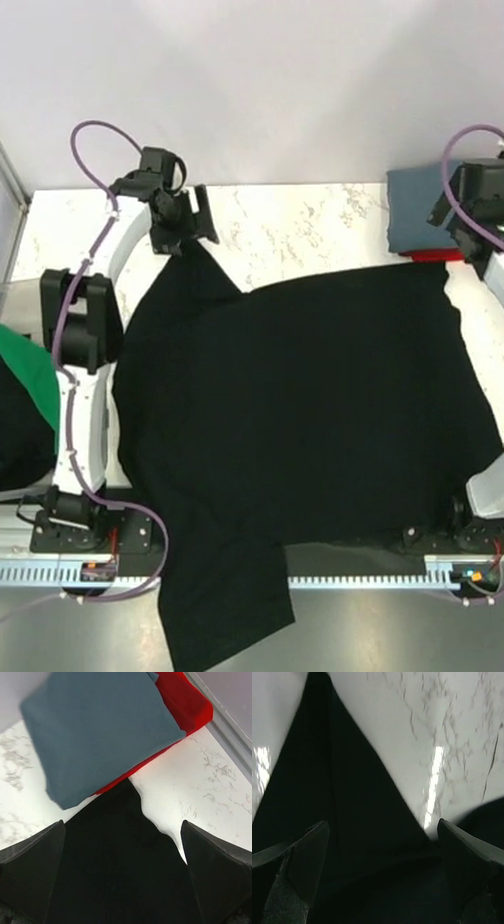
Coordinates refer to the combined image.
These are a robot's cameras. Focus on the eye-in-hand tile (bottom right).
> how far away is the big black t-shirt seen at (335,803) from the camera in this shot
0.206 m
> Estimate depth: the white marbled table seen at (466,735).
0.228 m
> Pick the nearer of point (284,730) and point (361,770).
point (284,730)
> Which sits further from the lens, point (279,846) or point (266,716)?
point (266,716)
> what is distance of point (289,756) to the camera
0.178 m
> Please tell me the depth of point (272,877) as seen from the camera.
0.075 m
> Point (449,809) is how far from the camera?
0.261 m
